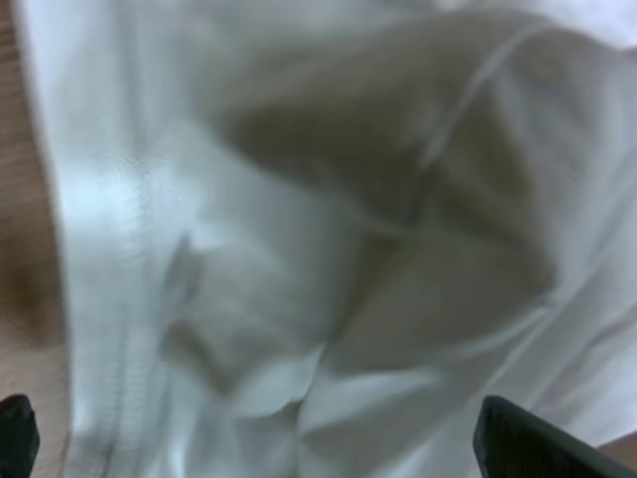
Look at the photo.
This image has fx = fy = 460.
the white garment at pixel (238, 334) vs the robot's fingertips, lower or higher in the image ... Higher
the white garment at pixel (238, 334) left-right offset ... Left by 0.5 cm
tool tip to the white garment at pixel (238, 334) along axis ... 3.3 cm
